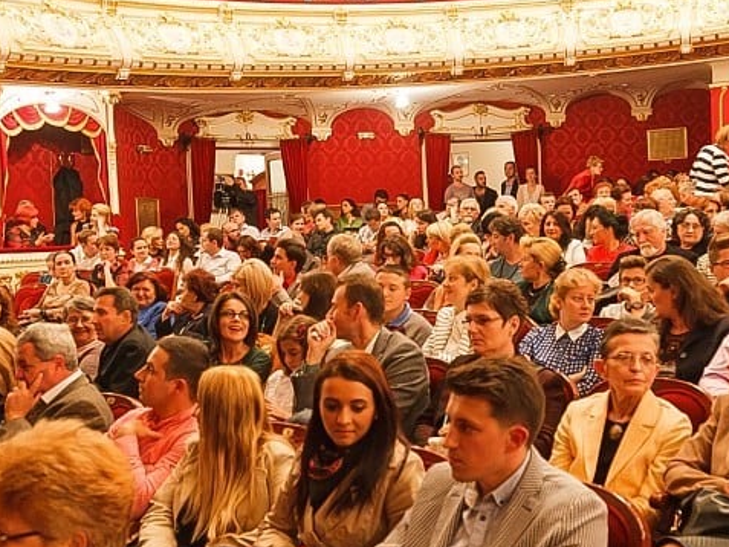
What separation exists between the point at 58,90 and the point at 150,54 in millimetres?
1191

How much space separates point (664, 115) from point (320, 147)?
16.3 ft

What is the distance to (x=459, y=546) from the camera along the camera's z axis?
2019mm

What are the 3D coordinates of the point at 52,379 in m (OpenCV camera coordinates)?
(-1.08, 0.37, 3.47)

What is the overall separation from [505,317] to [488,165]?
12.5 meters

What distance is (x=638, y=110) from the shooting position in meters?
14.0

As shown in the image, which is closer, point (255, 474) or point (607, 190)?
point (255, 474)

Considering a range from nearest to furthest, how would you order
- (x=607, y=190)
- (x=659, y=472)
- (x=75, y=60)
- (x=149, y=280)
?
(x=659, y=472)
(x=149, y=280)
(x=607, y=190)
(x=75, y=60)

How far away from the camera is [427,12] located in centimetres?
1311

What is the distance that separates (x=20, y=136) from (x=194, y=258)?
4.71m

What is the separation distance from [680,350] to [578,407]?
1.01 m

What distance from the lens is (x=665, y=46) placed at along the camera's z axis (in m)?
12.0

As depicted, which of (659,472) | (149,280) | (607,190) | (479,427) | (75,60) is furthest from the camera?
(75,60)

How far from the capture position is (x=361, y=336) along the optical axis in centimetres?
372

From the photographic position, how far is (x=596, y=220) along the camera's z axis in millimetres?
6095

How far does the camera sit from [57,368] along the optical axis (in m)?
3.46

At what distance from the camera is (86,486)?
59.3 inches

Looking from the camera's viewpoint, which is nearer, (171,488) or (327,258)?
(171,488)

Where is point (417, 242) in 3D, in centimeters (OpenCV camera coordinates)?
(53, -30, 969)

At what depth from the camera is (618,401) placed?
275 cm

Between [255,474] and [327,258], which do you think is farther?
[327,258]

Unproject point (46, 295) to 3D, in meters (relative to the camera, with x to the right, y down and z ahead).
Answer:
(-2.42, 0.17, 7.61)

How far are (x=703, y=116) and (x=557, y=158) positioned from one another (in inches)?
84.5
